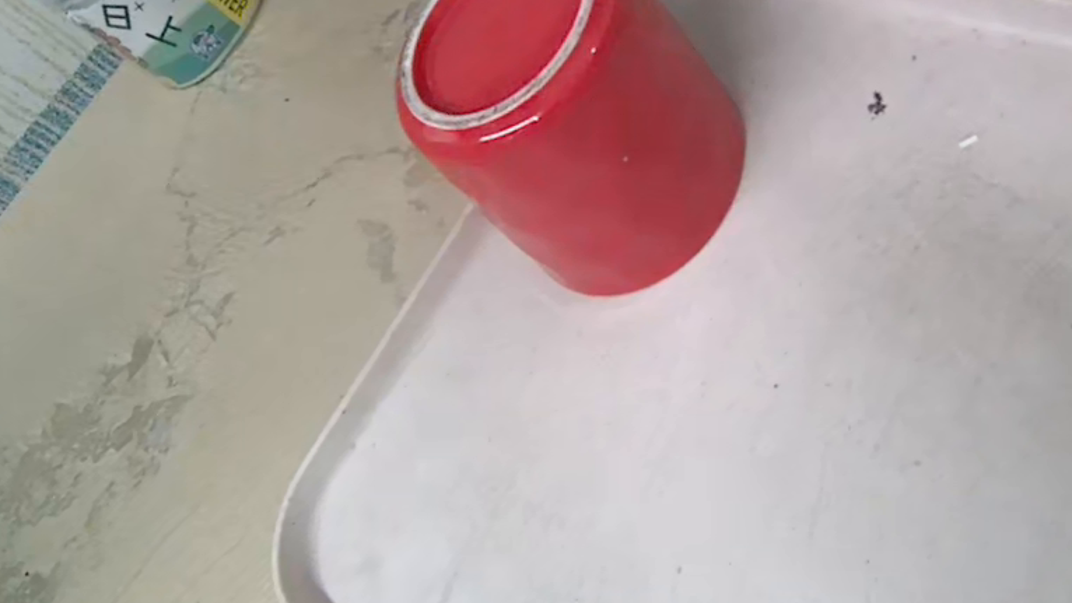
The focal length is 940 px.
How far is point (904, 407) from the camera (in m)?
0.26
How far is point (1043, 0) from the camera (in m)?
0.29
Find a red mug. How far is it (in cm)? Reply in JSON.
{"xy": [580, 111], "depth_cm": 26.9}
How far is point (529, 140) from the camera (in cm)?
26.7
